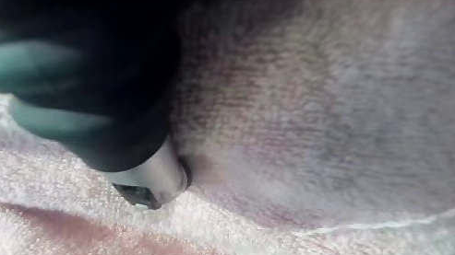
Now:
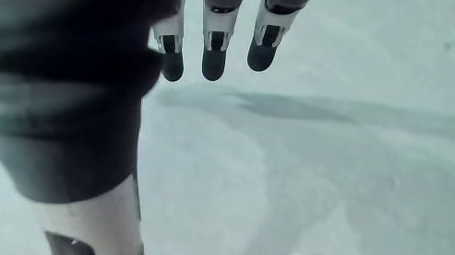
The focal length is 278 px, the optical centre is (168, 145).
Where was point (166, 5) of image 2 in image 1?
on the gripper
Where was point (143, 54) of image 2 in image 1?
on the gripper
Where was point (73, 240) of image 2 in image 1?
on the gripper
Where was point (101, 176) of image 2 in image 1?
on the gripper
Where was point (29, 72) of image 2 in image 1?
on the gripper
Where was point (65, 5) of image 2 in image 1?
on the gripper
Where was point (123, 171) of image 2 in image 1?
on the gripper
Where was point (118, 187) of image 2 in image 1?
on the gripper
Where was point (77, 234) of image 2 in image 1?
on the gripper
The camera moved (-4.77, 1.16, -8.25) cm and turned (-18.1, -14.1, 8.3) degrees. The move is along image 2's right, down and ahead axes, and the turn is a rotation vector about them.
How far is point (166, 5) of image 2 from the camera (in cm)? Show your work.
Same point in image 1: it moves with the camera, so can't triangulate
Depth ≈ 4.9 cm
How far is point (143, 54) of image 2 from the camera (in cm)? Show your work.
Same point in image 1: it moves with the camera, so can't triangulate
Depth ≈ 4.8 cm
